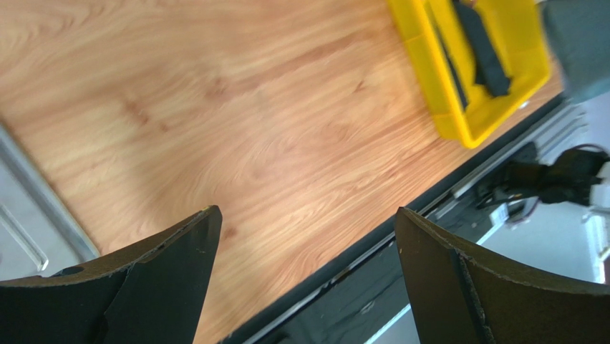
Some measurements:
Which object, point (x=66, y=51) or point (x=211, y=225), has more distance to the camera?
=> Point (x=66, y=51).
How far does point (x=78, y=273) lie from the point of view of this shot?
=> 70 mm.
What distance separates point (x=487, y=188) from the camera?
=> 581 mm.
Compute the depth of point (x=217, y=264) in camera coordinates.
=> 372 mm.
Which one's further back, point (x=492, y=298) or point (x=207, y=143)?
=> Point (x=207, y=143).
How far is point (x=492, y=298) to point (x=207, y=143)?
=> 330 mm.
